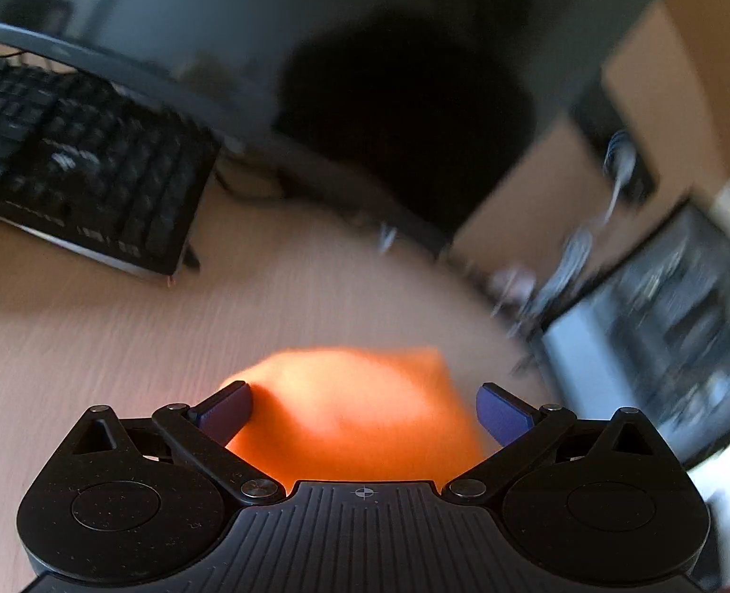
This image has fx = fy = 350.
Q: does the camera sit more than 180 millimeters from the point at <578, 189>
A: Yes.
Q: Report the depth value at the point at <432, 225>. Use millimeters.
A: 266 millimeters.
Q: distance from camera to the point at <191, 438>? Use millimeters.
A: 73 millimeters.
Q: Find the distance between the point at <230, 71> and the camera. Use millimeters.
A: 177 millimeters.
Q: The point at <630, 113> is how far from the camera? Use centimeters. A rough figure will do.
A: 33 centimeters.
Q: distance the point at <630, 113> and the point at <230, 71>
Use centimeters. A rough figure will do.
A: 50 centimeters.
